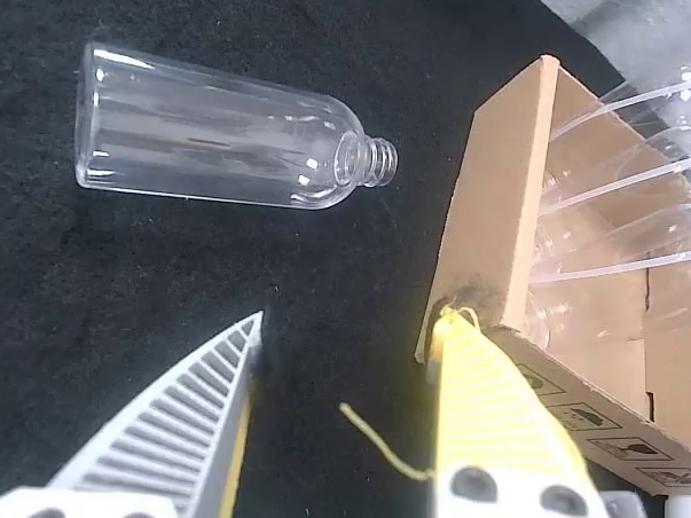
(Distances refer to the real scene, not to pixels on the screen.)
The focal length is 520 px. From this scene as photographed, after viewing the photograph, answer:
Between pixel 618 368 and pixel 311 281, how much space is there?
0.181m

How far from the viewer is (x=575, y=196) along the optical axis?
27.5 centimetres

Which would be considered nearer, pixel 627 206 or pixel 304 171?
pixel 304 171

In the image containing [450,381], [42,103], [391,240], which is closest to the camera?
[450,381]

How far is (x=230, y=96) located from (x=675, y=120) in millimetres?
187

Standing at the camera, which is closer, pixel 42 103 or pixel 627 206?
pixel 42 103

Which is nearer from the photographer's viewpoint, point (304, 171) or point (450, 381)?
point (450, 381)

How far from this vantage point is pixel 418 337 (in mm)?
214

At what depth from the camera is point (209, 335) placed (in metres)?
0.170

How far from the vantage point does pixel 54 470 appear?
13.8cm

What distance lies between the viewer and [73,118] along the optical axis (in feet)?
0.562

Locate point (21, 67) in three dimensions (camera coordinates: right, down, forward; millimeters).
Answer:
(-107, -63, 169)

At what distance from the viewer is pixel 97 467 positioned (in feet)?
0.268

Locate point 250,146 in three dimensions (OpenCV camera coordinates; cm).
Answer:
(-3.1, -3.7, 16.9)

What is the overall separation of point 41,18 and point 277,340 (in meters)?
0.140

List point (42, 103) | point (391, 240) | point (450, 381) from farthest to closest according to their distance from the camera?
1. point (391, 240)
2. point (42, 103)
3. point (450, 381)

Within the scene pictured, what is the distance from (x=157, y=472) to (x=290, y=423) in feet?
0.311

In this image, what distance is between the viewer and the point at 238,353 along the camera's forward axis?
11.7 centimetres

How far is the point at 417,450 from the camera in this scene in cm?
19.7

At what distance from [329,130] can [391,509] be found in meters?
0.136

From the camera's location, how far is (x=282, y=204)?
7.52 inches

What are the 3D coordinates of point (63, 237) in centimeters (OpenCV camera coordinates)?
(-8.7, -0.7, 15.8)

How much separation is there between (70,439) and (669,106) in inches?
10.24
